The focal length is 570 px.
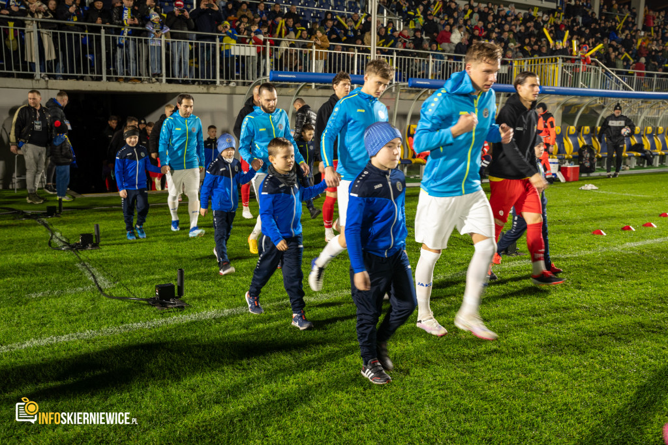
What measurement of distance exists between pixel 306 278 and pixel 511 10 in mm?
24486

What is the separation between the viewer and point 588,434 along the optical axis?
295 centimetres

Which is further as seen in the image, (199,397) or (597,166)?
(597,166)

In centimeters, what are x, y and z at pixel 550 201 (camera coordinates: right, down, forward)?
(447, -42, 1165)

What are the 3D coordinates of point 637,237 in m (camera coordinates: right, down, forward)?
(4.28, 0.22, 7.98)

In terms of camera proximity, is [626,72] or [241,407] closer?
[241,407]

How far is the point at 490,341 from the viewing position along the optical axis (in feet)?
13.8

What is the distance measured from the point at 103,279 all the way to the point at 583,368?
4.63 m

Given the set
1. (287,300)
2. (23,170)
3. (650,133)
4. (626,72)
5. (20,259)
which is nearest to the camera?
(287,300)

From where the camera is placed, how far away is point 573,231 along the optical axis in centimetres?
845

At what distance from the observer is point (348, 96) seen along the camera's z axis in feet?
17.2

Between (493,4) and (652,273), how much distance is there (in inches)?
1005

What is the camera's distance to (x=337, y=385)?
138 inches

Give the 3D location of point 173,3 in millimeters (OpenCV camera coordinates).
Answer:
(-4853, -6606, 17062)

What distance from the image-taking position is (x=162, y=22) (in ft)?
48.3

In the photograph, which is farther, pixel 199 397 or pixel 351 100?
pixel 351 100

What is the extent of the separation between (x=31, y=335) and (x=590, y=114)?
2220 centimetres

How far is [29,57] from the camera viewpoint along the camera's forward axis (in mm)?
12945

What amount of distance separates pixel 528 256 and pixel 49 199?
10.0 m

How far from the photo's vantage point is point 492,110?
4.35 metres

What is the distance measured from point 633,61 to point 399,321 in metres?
29.0

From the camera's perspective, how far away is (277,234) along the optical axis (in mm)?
4324

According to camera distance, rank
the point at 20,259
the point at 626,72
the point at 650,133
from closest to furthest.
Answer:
the point at 20,259 < the point at 650,133 < the point at 626,72
